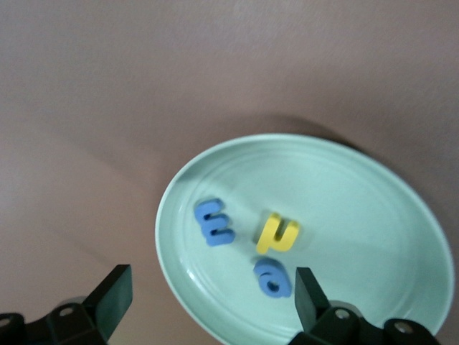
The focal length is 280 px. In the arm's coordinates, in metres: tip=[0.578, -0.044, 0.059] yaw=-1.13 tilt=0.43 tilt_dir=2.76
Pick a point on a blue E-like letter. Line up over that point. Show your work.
Blue E-like letter: pixel (214, 222)
Going straight down, the gripper lands at: (243, 227)
Error right in the picture ~ -0.022 m
Error up in the picture ~ 0.006 m
Picture right, in the arm's axes = (cos(yaw), sin(yaw)) = (cos(-1.13), sin(-1.13)) = (0.427, -0.904)
Picture up, in the arm's axes = (-sin(yaw), cos(yaw)) = (0.904, 0.427)
Move = error right * picture right + error up * picture up = -0.022 * (0.427, -0.904) + 0.006 * (0.904, 0.427) = (-0.004, 0.022) m
New position = tip + move = (0.578, -0.044) + (-0.004, 0.022) = (0.574, -0.022) m
Distance to move = sqrt((-0.004)**2 + 0.022**2) = 0.022 m
Lined up before the move (within 0.02 m)? 0.022 >= 0.02, so no
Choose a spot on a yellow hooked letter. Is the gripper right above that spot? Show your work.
Yellow hooked letter: pixel (269, 233)
Going straight down, the gripper lands at: (243, 227)
Error right in the picture ~ 0.022 m
Error up in the picture ~ 0.005 m, ignoring height (the point only appears below the landing spot because of the viewpoint)
Picture right, in the arm's axes = (cos(yaw), sin(yaw)) = (cos(-1.13), sin(-1.13)) = (0.427, -0.904)
Picture up, in the arm's axes = (-sin(yaw), cos(yaw)) = (0.904, 0.427)
Move = error right * picture right + error up * picture up = 0.022 * (0.427, -0.904) + 0.005 * (0.904, 0.427) = (0.014, -0.018) m
New position = tip + move = (0.578, -0.044) + (0.014, -0.018) = (0.592, -0.062) m
Distance to move = sqrt(0.014**2 + (-0.018)**2) = 0.023 m
Lined up (within 0.02 m)? 0.023 >= 0.02, so no
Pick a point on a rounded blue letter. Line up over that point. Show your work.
Rounded blue letter: pixel (273, 277)
Going straight down, the gripper lands at: (243, 227)
Error right in the picture ~ 0.027 m
Error up in the picture ~ -0.035 m
Picture right, in the arm's axes = (cos(yaw), sin(yaw)) = (cos(-1.13), sin(-1.13)) = (0.427, -0.904)
Picture up, in the arm's axes = (-sin(yaw), cos(yaw)) = (0.904, 0.427)
Move = error right * picture right + error up * picture up = 0.027 * (0.427, -0.904) + (-0.035) * (0.904, 0.427) = (-0.020, -0.039) m
New position = tip + move = (0.578, -0.044) + (-0.020, -0.039) = (0.558, -0.083) m
Distance to move = sqrt((-0.020)**2 + (-0.039)**2) = 0.044 m
Lined up before the move (within 0.02 m)? 0.044 >= 0.02, so no
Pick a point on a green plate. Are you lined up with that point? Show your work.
Green plate: pixel (359, 186)
Going straight down, the gripper lands at: (243, 227)
Error right in the picture ~ 0.077 m
Error up in the picture ~ 0.046 m
Picture right, in the arm's axes = (cos(yaw), sin(yaw)) = (cos(-1.13), sin(-1.13)) = (0.427, -0.904)
Picture up, in the arm's axes = (-sin(yaw), cos(yaw)) = (0.904, 0.427)
Move = error right * picture right + error up * picture up = 0.077 * (0.427, -0.904) + 0.046 * (0.904, 0.427) = (0.074, -0.050) m
New position = tip + move = (0.578, -0.044) + (0.074, -0.050) = (0.652, -0.094) m
Distance to move = sqrt(0.074**2 + (-0.050)**2) = 0.089 m
Lined up (within 0.02 m)? 0.089 >= 0.02, so no
